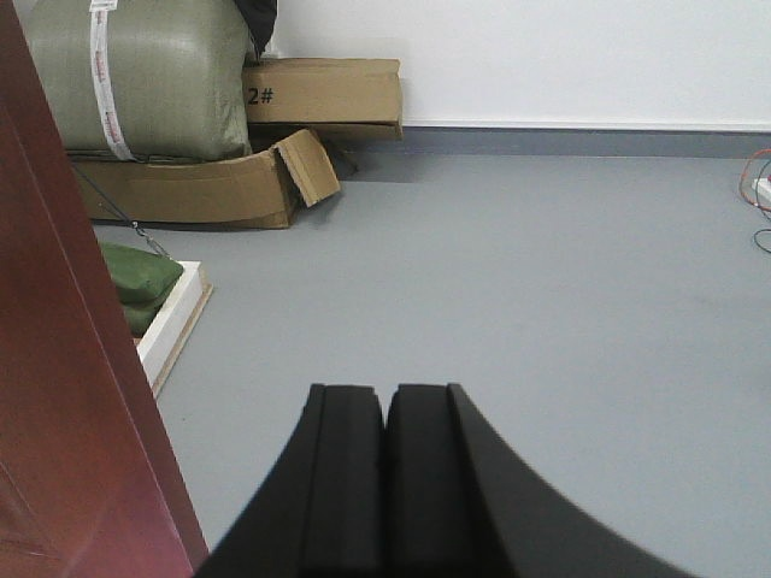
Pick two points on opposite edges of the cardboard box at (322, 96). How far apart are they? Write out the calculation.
Real size ≈ 27.3 cm
Edges: (322, 59), (322, 136)
Size in pixels = 136 - 59 = 77 px
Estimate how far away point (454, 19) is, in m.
2.026
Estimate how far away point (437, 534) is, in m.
0.087
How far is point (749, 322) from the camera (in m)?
1.508
